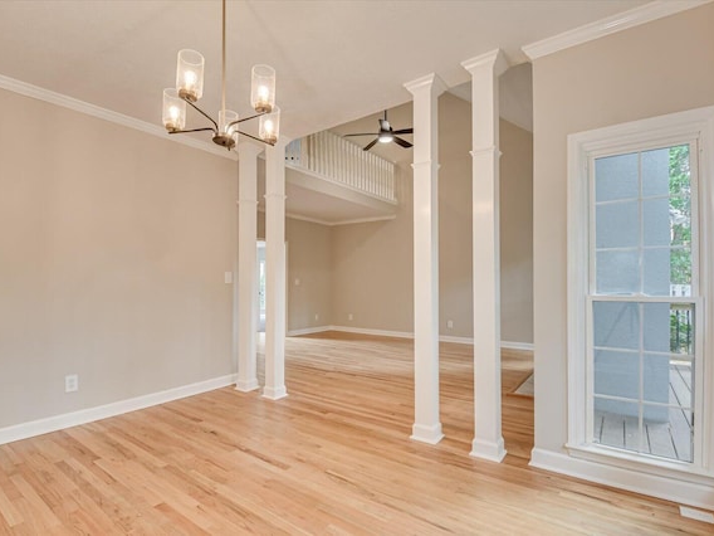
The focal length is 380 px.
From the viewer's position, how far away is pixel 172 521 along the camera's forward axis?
1.91 metres

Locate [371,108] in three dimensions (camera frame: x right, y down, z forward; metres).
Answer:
(0.13, -1.45, 3.51)

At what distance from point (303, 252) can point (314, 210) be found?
47.7 inches

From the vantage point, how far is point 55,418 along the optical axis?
3.07 meters

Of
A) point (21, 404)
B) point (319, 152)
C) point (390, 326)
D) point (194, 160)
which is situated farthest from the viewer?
point (390, 326)

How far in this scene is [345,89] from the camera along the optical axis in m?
3.16

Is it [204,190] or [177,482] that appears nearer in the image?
[177,482]

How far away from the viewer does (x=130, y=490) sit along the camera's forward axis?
2189 mm

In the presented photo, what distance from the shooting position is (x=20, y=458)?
8.41 feet

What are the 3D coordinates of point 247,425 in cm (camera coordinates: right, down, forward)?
(-93, 133, 319)

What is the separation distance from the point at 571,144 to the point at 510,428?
224cm

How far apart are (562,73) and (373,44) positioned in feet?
4.07

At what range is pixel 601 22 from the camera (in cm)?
233

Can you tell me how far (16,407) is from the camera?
289 cm

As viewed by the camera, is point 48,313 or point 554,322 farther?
point 48,313

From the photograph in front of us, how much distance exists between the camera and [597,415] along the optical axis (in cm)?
241

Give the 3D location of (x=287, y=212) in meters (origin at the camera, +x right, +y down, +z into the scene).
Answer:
(-1.47, -1.17, 7.98)

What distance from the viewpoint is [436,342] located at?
118 inches

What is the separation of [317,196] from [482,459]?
4996 millimetres

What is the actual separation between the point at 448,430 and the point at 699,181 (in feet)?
7.65

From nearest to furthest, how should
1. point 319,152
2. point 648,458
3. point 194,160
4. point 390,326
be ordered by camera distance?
point 648,458 < point 194,160 < point 319,152 < point 390,326

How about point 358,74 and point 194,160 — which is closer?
point 358,74

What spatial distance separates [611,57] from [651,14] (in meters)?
0.25
